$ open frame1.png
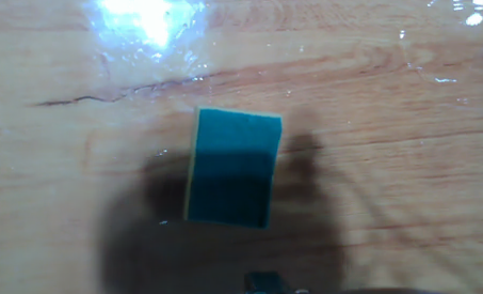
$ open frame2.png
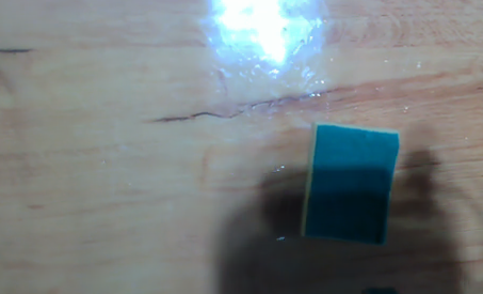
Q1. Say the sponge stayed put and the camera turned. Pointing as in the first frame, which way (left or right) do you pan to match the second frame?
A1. Left.

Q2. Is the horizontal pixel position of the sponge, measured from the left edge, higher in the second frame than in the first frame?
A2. Yes.

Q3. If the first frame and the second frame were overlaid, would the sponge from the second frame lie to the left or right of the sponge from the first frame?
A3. Right.

